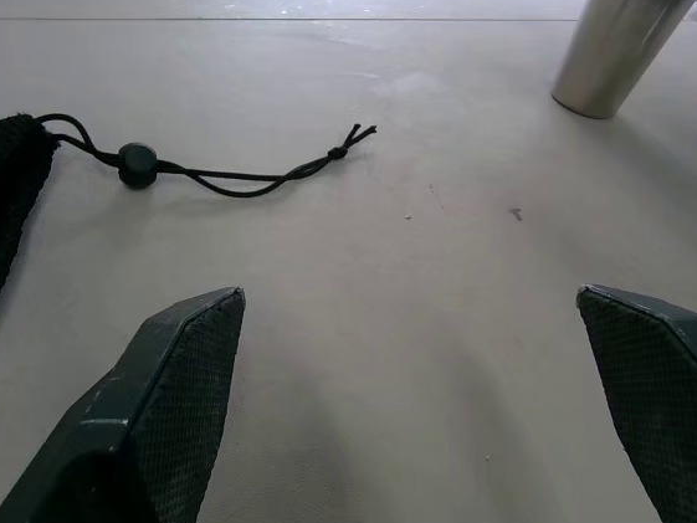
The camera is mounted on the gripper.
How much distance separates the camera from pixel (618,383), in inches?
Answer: Roughly 3.4 inches
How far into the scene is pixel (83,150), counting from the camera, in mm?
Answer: Roughly 182 millimeters
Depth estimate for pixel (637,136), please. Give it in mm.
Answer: Roughly 295 millimeters
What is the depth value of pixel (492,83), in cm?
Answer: Roughly 30.5 centimeters
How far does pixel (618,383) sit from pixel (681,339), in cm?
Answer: Roughly 1.9 centimeters
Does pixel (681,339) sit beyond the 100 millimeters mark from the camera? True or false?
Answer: False
